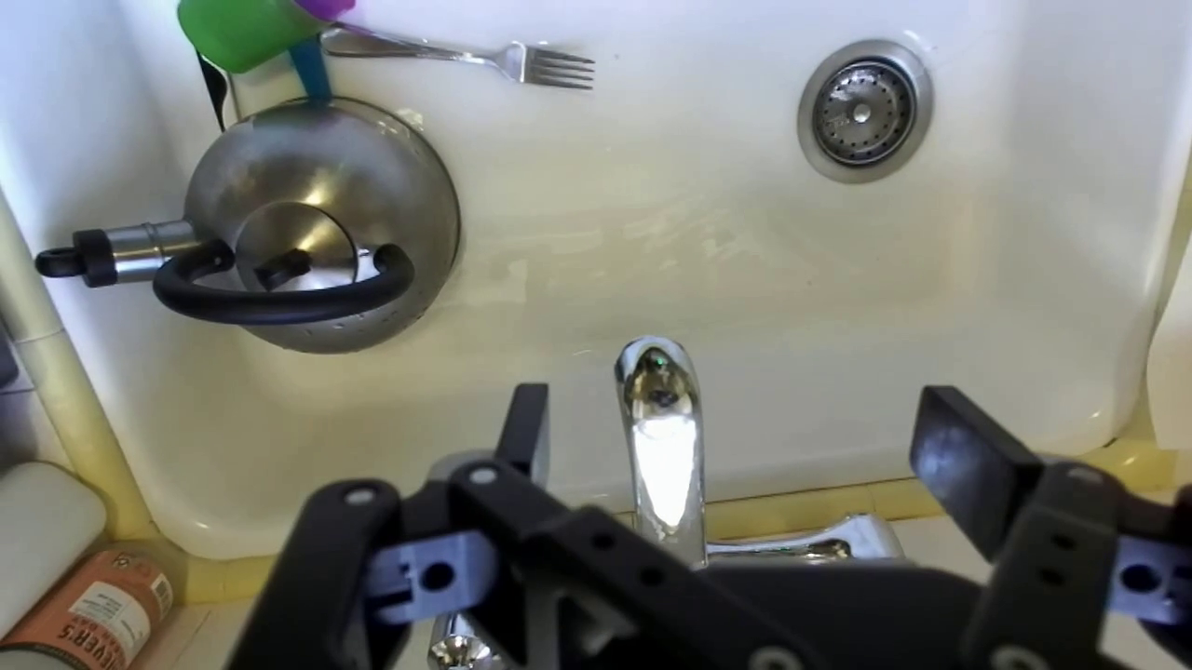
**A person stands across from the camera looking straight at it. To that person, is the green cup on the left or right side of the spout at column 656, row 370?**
right

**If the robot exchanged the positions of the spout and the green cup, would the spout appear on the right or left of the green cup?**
left

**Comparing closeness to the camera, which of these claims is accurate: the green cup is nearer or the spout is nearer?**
the spout is nearer

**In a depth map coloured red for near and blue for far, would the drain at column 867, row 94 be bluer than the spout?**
yes

